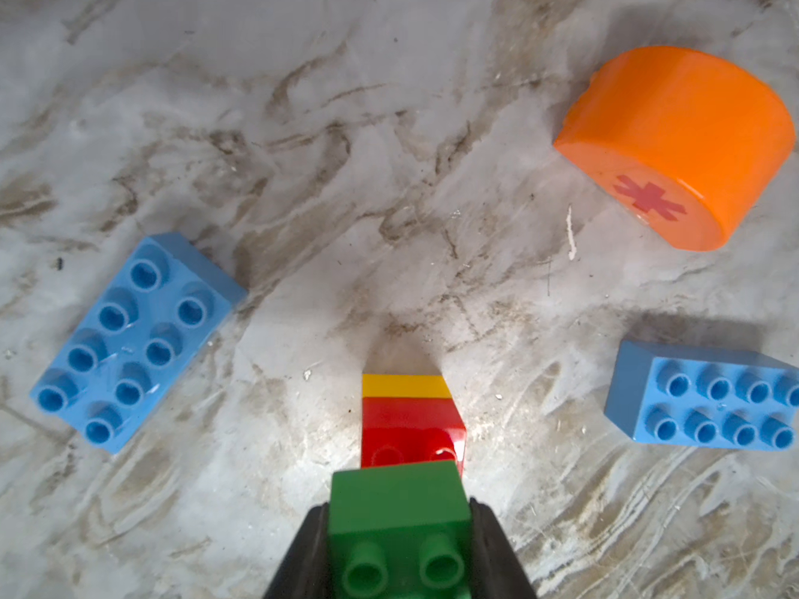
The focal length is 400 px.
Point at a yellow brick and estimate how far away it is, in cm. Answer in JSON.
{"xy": [378, 385], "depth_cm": 14.8}
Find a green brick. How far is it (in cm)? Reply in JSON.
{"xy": [398, 510], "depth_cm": 9.0}
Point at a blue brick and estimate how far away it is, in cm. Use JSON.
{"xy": [171, 295], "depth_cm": 12.5}
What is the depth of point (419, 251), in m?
0.147
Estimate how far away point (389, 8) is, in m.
0.130
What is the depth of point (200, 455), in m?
0.157
